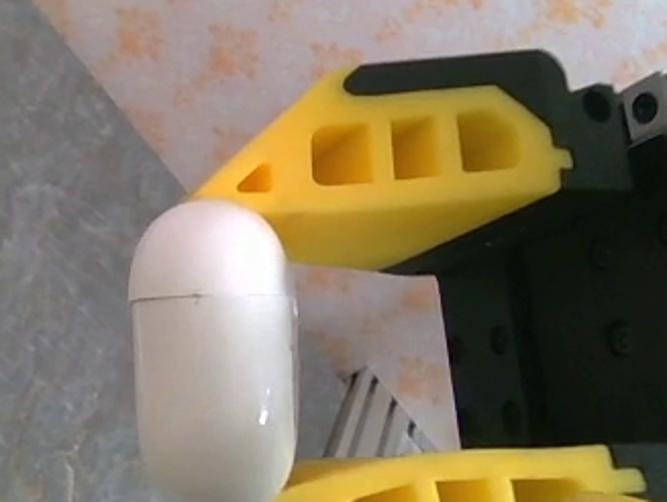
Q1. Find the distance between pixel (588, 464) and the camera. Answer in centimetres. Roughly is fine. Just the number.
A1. 13

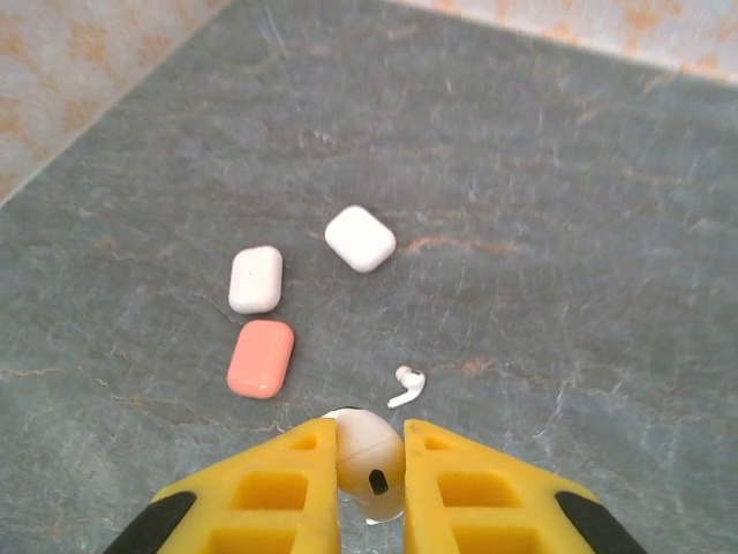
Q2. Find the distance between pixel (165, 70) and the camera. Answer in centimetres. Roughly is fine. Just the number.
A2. 58

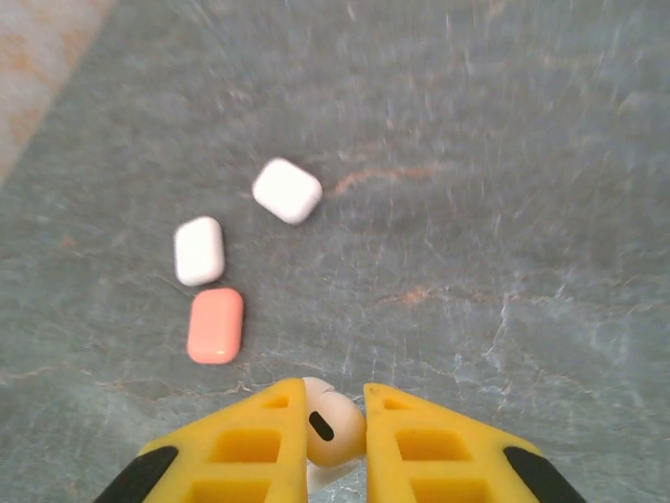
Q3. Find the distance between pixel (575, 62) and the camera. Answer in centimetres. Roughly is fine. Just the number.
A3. 31

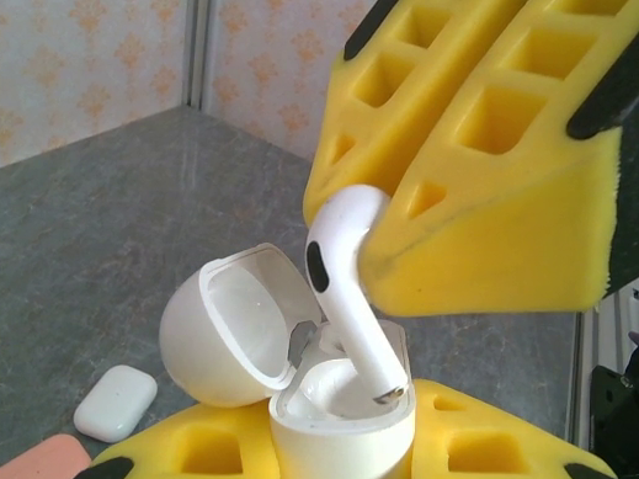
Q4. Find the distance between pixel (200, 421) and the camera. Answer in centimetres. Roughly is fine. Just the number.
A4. 8

